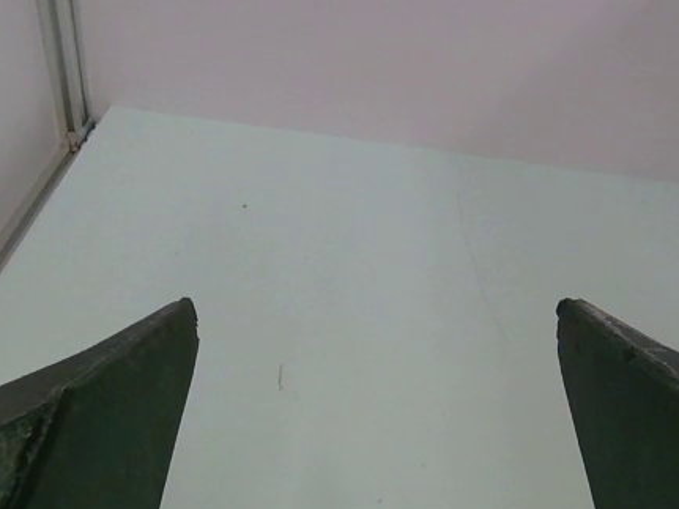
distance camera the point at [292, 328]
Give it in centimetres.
52.4 cm

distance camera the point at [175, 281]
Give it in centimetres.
54.6 cm

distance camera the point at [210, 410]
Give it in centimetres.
45.4 cm

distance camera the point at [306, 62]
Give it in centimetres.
71.5 cm

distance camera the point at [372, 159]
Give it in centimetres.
73.6 cm

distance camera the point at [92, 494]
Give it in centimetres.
10.0 cm

